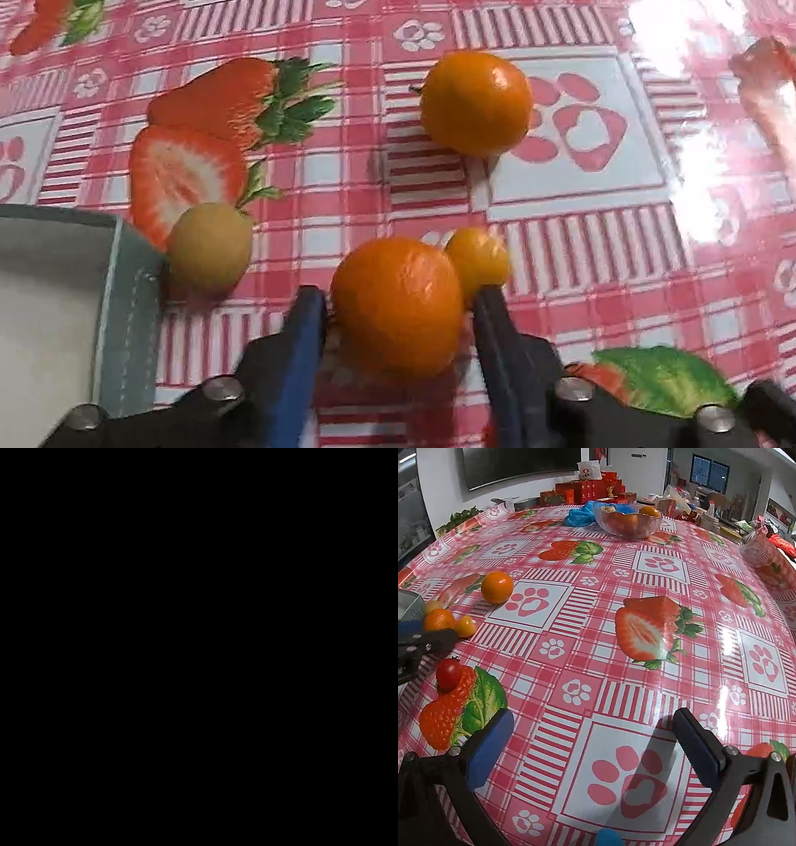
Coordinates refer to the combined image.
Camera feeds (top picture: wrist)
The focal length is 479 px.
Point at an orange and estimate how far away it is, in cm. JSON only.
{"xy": [397, 304], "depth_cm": 9.8}
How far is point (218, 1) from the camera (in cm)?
21.0
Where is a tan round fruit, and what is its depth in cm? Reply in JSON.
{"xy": [209, 246], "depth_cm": 12.9}
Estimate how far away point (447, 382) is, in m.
0.125
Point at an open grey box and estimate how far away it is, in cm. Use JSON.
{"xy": [128, 319], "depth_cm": 11.5}
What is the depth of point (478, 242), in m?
0.128
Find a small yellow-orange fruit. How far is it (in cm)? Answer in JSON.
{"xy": [476, 256], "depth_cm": 12.5}
